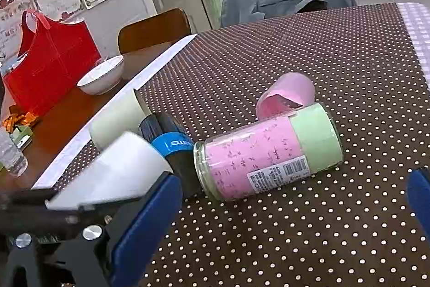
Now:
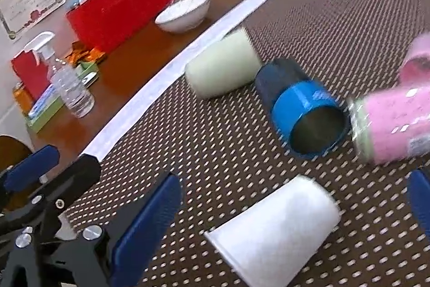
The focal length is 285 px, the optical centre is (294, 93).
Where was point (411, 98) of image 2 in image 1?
[248, 136]
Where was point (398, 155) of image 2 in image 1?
[245, 190]
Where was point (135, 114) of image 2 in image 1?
[57, 172]
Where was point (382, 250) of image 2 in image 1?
[237, 279]
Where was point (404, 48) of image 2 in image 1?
hidden
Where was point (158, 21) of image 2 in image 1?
[80, 84]
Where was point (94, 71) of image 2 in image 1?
[28, 134]
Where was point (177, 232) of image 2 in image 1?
hidden
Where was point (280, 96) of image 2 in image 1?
hidden
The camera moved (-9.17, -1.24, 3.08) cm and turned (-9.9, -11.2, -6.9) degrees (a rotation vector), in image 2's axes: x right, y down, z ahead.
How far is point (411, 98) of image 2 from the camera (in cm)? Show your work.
Same point in image 1: (248, 136)
Lens distortion: too large to triangulate
Depth by eye ≈ 22.5 cm
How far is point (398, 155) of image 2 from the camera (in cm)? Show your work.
Same point in image 1: (245, 190)
Lens distortion: too large to triangulate
Depth by eye ≈ 22.9 cm
